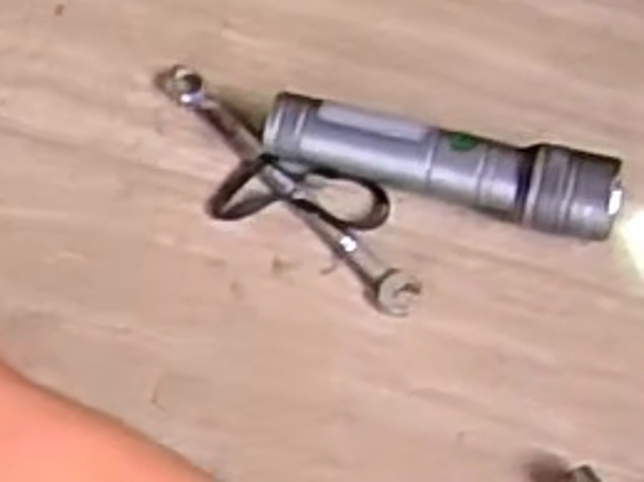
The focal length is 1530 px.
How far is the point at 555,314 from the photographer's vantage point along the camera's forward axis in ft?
2.029

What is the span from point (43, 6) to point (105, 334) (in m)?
0.171

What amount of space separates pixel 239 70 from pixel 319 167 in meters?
0.064

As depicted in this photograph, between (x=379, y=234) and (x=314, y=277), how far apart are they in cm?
3.3

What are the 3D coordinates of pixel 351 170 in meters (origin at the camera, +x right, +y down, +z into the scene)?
(0.013, -0.030, 0.641)

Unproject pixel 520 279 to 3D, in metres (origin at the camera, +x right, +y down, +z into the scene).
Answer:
(0.082, 0.016, 0.629)

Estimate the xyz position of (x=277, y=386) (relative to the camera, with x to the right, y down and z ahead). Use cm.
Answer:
(-1.7, 5.8, 61.4)

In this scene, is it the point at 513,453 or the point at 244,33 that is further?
the point at 244,33

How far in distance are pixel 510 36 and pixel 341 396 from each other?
0.592 feet

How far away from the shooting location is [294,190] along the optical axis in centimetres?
64.6

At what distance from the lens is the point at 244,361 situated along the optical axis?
0.620 m

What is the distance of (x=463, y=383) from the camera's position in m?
0.603

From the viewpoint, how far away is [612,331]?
2.010 feet

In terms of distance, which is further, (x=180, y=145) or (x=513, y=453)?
(x=180, y=145)

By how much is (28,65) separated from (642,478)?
0.326 m

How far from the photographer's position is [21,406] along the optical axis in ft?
0.572

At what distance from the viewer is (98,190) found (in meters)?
0.658

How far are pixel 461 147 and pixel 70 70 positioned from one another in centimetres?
18.5

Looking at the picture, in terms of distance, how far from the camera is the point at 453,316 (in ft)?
2.028

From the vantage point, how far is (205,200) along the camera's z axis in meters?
0.648
